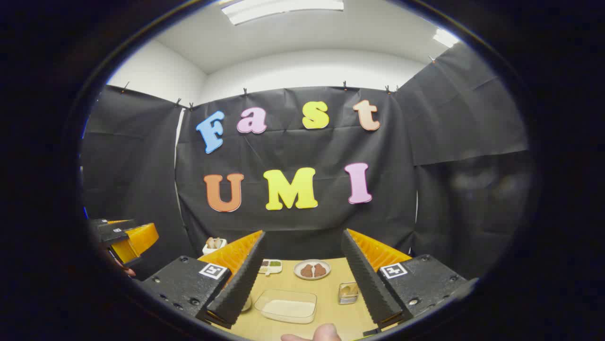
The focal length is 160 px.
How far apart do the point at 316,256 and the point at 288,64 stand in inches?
92.17

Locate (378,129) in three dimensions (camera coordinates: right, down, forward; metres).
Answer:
(0.592, -0.393, 1.039)

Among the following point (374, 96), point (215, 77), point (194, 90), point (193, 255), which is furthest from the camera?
point (215, 77)

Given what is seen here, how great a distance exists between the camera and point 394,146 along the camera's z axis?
100.7 cm

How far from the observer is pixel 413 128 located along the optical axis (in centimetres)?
92.2

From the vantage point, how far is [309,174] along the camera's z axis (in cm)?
102.6

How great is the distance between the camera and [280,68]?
145.7 centimetres

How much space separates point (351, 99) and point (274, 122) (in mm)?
682

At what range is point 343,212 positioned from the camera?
3.164ft

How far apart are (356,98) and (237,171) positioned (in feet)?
3.833

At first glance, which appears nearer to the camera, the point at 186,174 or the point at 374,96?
the point at 186,174

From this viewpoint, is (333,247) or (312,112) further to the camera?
(312,112)

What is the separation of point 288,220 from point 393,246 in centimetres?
84.3

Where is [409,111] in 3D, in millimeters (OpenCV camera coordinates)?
(881, -588, 930)

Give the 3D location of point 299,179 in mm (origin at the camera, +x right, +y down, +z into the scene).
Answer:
(-24, 46, 1022)

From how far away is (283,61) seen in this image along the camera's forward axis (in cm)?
148.4

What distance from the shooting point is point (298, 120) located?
1.063 m

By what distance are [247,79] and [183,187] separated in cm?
158.0

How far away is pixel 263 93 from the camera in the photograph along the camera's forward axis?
1.070 metres

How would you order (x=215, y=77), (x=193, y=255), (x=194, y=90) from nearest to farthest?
1. (x=193, y=255)
2. (x=194, y=90)
3. (x=215, y=77)

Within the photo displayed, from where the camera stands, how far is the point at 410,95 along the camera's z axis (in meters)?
0.860

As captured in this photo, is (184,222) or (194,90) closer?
(184,222)

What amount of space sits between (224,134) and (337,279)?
4.243 ft
